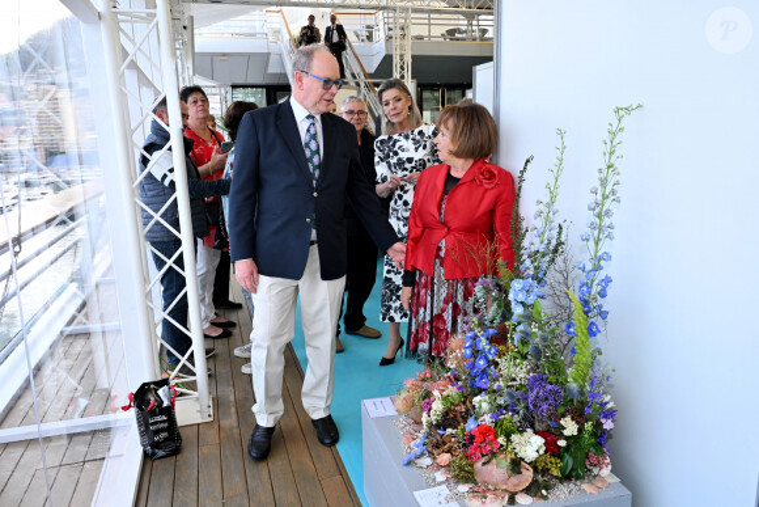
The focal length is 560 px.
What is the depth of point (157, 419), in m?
2.566
